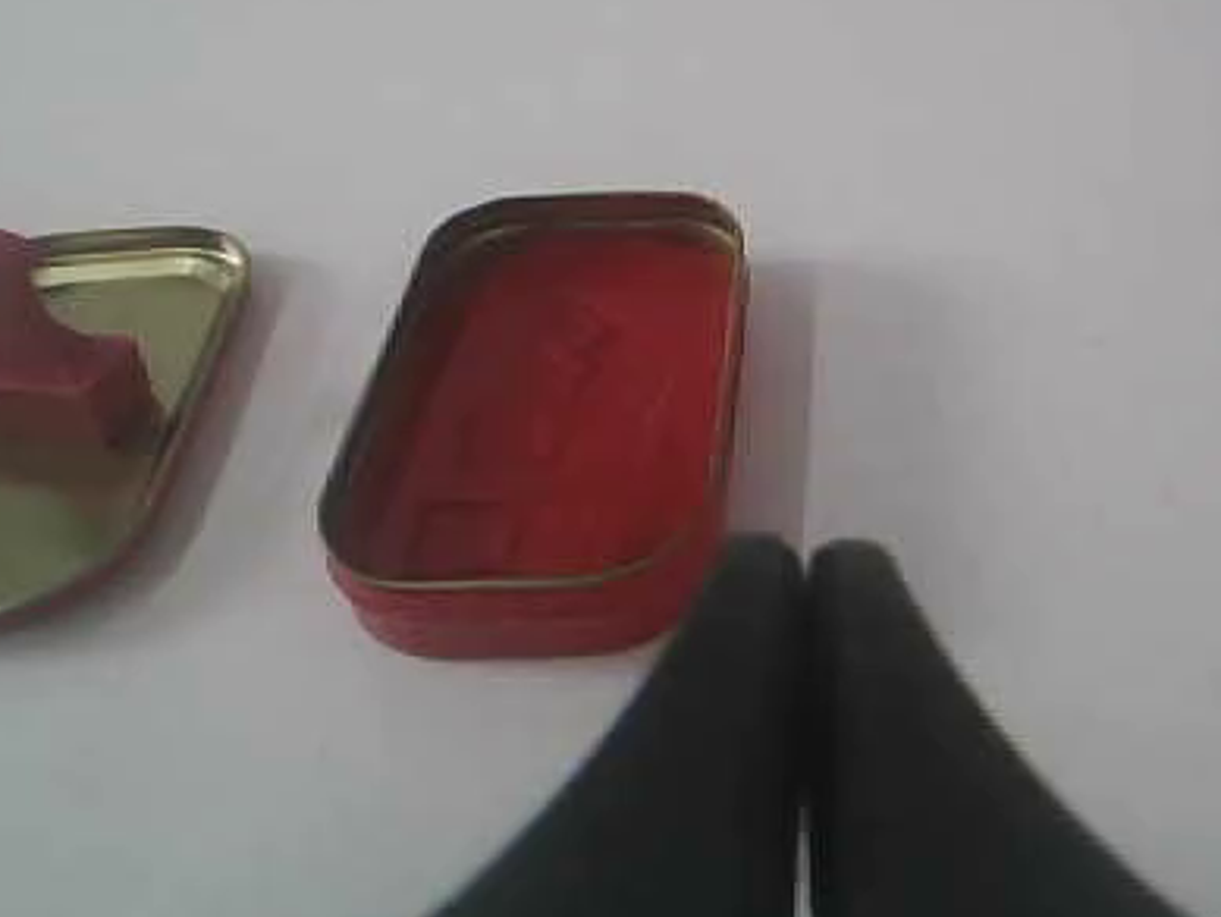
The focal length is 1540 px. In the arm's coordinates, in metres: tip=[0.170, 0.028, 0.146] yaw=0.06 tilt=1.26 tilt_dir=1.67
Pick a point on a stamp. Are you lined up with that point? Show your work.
Stamp: at (29, 362)
Going straight down, the gripper lands: below the image
Error right in the image: about -0.203 m
Error up in the image: about 0.209 m
Image right, in the arm's axes = (cos(yaw), sin(yaw)) = (cos(0.06), sin(0.06)) = (0.998, 0.060)
Image up, in the arm's axes = (-sin(yaw), cos(yaw)) = (-0.060, 0.998)
Move = error right * image right + error up * image up = -0.203 * (0.998, 0.060) + 0.209 * (-0.060, 0.998) = (-0.215, 0.196) m
Goal = tip + move = (0.170, 0.028) + (-0.215, 0.196) = (-0.045, 0.224) m
Length of the move = sqrt((-0.215)^2 + 0.196^2) = 0.291 m
Lined up (within 0.02 m)? 0.291 >= 0.02, so no
